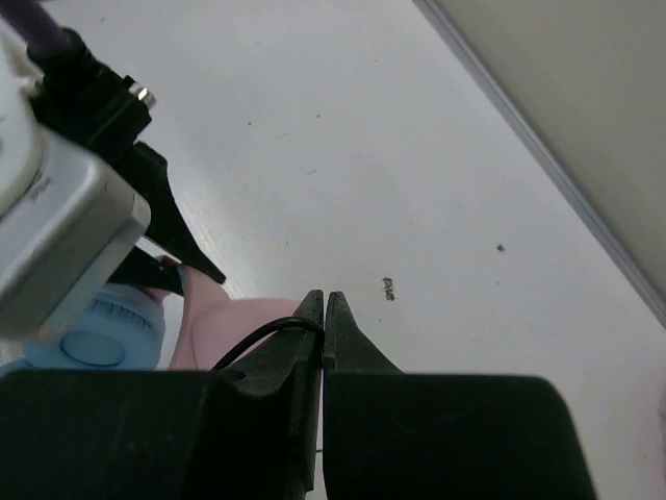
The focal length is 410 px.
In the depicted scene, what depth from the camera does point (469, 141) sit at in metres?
0.588

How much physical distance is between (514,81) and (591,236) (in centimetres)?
26.4

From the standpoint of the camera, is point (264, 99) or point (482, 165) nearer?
point (264, 99)

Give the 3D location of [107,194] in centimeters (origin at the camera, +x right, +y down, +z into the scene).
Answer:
(-5.1, -1.1, 8.8)

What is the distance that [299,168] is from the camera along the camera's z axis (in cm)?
51.6

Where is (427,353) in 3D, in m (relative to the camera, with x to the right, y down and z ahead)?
(0.097, 0.121, 0.464)

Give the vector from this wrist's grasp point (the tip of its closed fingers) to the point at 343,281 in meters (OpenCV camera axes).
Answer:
(0.008, 0.021, 0.326)

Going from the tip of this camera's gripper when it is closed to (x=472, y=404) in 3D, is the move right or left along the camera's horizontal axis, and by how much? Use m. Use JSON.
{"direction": "right", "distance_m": 0.016}

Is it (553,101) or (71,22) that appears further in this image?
(553,101)

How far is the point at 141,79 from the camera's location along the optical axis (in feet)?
1.684

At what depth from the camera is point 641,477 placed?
462 millimetres

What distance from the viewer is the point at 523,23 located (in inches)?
22.63

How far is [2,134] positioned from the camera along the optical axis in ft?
0.262

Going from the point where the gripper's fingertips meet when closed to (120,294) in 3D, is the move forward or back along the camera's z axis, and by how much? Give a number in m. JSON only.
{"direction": "forward", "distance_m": 0.094}

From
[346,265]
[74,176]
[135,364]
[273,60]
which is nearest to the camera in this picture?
[74,176]

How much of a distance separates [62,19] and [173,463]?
0.679m

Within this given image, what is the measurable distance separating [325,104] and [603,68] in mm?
357

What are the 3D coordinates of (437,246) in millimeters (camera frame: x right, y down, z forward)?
(120, -1, 517)

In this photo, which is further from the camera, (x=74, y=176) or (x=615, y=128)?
(x=615, y=128)

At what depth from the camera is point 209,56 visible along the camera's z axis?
0.548m

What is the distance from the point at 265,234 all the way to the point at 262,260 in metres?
0.032

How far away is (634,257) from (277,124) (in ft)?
1.759

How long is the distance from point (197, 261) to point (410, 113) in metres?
0.454

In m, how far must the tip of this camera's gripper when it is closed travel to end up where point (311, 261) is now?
0.327

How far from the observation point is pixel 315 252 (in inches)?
18.92

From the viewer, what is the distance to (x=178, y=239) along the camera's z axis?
19.9 centimetres

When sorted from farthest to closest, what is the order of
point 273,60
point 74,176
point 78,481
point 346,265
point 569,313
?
1. point 273,60
2. point 569,313
3. point 346,265
4. point 74,176
5. point 78,481
